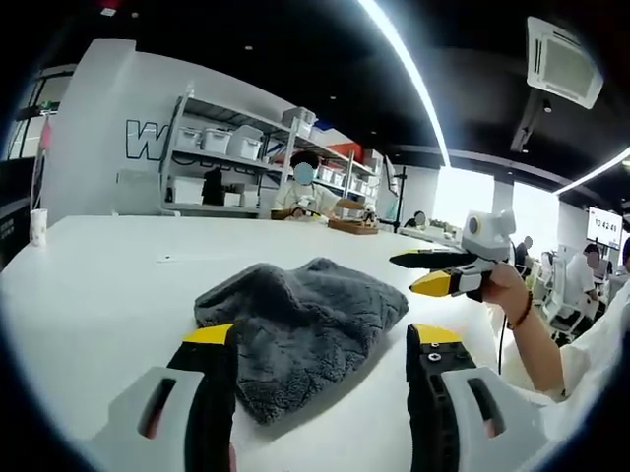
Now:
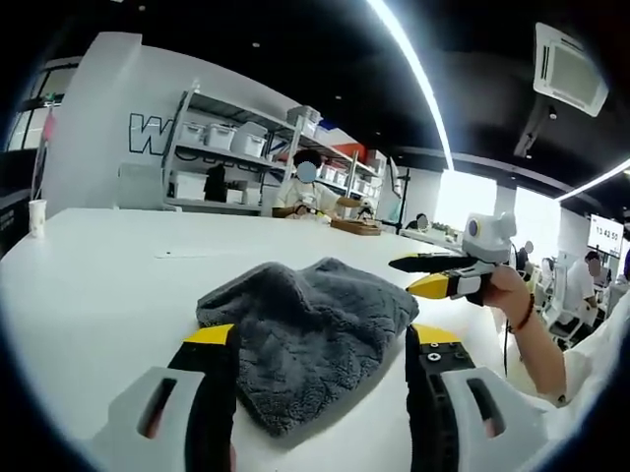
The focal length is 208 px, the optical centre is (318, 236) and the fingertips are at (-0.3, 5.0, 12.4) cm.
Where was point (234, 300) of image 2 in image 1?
[228, 299]
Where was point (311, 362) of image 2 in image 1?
[298, 355]
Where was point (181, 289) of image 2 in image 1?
[180, 291]
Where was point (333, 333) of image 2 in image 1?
[320, 329]
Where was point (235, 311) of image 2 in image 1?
[229, 309]
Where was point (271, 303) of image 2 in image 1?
[261, 301]
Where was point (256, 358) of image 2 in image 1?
[247, 351]
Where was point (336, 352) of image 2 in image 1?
[322, 346]
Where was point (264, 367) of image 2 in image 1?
[254, 359]
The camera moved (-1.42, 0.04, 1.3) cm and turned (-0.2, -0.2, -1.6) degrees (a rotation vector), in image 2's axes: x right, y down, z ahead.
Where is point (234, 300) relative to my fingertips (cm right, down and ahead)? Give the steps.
Match in image 1: (228, 299)
Lens distortion: small
Without the rotation = (228, 299) rotated by (0.2, 0.2, 1.6) degrees = (227, 296)
Shift in x = 227 - 234 = -7 px, too small to triangulate
Estimated depth ≈ 18.6 cm
Right of the camera ≈ -8.2 cm
Down from the camera ≈ 6.3 cm
From the fingertips = (right, down, depth) - fingertips = (-8.2, 6.3, 18.6) - (-0.3, 5.0, 12.4) = (-7.9, 1.3, 6.2) cm
Would the fingertips close on that exact spot? no
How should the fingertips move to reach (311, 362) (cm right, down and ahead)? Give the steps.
Match in image 1: (298, 355)
Lens distortion: too large to triangulate
Estimated depth ≈ 14.3 cm
Right of the camera ≈ -0.6 cm
Down from the camera ≈ 10.0 cm
From the fingertips = (right, down, depth) - fingertips = (-0.6, 10.0, 14.3) - (-0.3, 5.0, 12.4) = (-0.3, 5.0, 1.9) cm
Would the fingertips close on that exact spot? no
